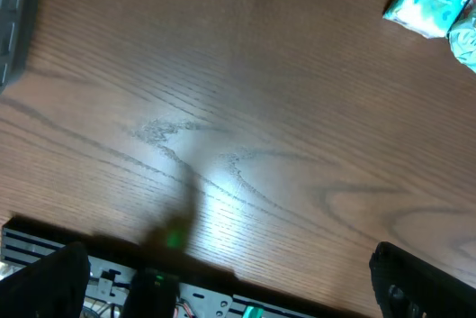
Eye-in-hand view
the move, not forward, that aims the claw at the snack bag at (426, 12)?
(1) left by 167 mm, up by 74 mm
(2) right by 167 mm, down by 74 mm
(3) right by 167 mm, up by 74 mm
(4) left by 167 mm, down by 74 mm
3
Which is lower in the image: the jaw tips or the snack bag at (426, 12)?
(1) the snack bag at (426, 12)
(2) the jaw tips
2
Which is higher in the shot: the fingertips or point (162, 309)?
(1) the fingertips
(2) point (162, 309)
1
